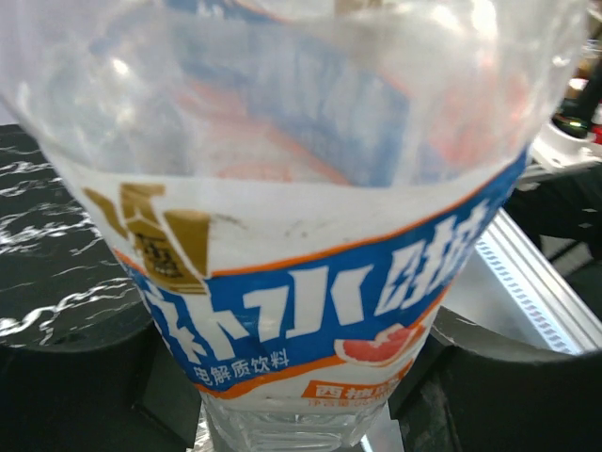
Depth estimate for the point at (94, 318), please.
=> About 46.6 centimeters from the camera.
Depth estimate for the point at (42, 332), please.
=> About 44.5 centimeters from the camera.
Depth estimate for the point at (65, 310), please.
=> About 46.7 centimeters from the camera.
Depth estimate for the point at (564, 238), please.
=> About 96.9 centimeters from the camera.
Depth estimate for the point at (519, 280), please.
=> About 63.5 centimeters from the camera.
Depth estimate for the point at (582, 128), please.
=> About 81.6 centimeters from the camera.
